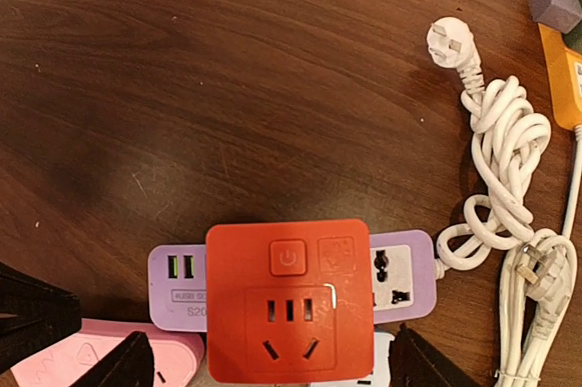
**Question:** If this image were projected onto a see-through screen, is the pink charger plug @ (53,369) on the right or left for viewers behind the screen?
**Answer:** right

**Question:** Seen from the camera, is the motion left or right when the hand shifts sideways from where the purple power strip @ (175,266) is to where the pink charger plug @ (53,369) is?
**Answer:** left

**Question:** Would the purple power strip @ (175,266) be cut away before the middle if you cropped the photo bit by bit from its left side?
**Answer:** yes

